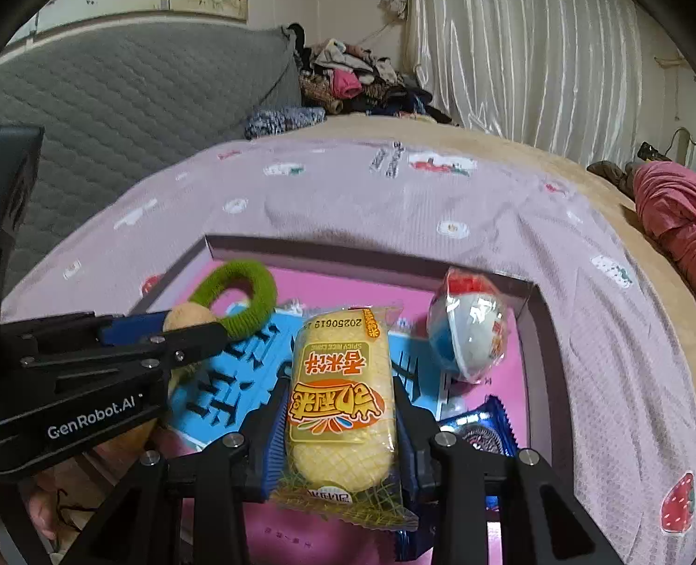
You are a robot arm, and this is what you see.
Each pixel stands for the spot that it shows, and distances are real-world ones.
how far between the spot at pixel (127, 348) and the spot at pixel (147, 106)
32.8 inches
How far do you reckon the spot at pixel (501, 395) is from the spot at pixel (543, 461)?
4.1 inches
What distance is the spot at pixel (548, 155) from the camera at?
35.8 inches
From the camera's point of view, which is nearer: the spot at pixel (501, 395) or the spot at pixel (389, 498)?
the spot at pixel (389, 498)
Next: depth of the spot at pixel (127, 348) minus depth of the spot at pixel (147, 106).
-17.7 inches
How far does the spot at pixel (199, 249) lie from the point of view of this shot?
9.7 inches
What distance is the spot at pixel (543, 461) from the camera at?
2.2 inches
